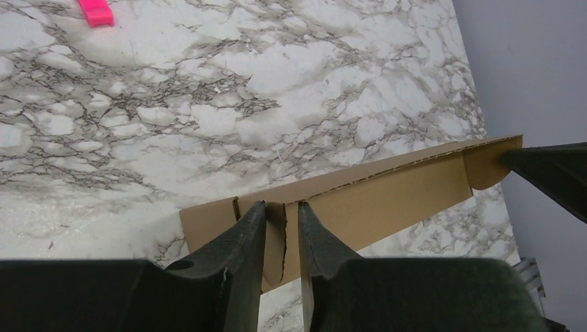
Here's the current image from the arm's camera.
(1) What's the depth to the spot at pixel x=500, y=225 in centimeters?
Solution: Approx. 67.0 centimetres.
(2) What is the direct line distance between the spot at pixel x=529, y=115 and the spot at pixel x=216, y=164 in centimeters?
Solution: Approx. 70.7 centimetres.
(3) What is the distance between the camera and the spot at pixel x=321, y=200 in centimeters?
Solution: Approx. 20.7 centimetres.
